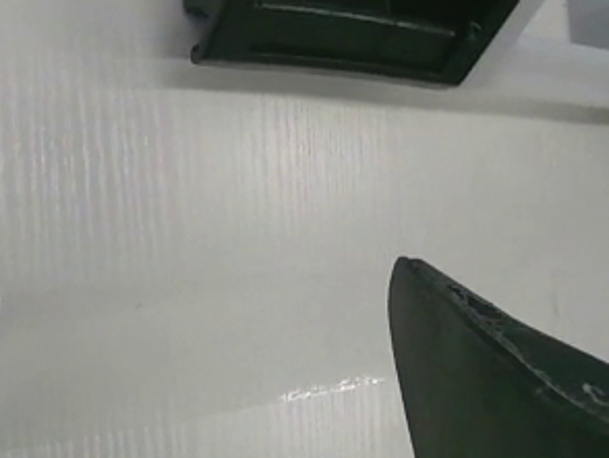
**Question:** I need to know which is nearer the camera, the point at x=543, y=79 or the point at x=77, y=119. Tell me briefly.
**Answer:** I'd say the point at x=77, y=119.

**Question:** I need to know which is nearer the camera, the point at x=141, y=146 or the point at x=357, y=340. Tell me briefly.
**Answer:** I'd say the point at x=141, y=146.

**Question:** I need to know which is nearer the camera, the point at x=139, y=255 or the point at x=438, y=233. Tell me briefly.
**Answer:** I'd say the point at x=139, y=255.

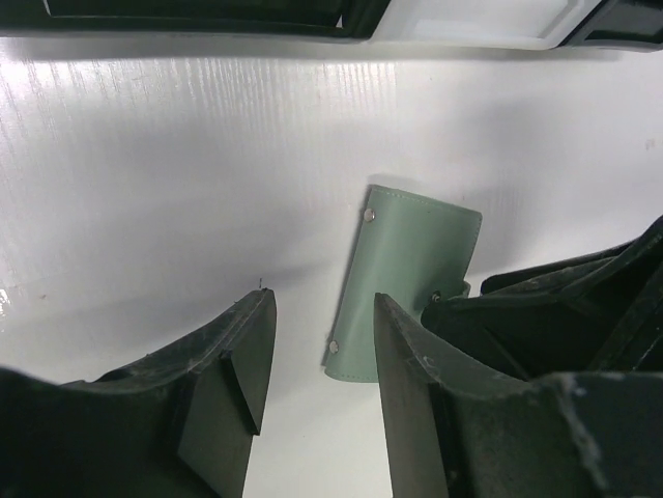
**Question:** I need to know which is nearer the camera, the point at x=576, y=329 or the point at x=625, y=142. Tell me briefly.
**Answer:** I'd say the point at x=576, y=329.

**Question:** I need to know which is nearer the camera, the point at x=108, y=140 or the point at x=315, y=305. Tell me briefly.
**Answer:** I'd say the point at x=108, y=140.

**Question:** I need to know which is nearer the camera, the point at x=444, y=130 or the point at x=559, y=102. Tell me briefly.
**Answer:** I'd say the point at x=444, y=130.

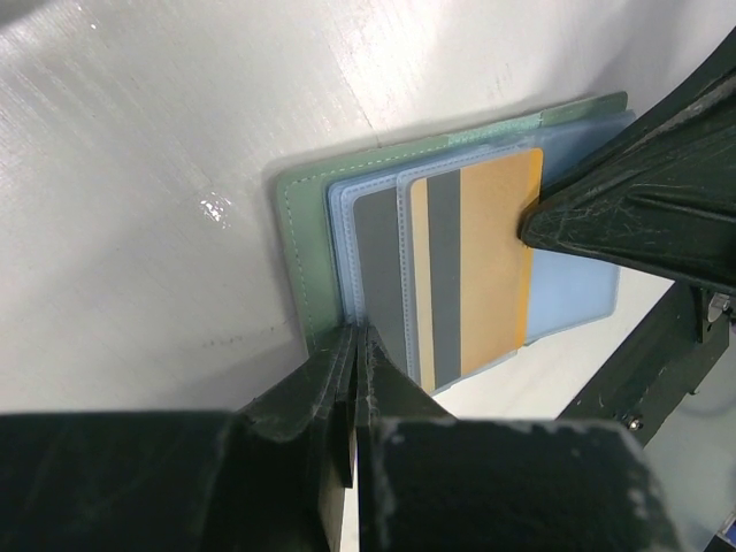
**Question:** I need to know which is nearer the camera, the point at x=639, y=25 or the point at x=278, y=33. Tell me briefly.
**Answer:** I'd say the point at x=278, y=33.

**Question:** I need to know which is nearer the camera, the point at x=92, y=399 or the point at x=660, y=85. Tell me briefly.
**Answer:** I'd say the point at x=92, y=399.

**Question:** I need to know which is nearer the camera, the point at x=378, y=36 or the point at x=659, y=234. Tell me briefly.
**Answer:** I'd say the point at x=378, y=36.

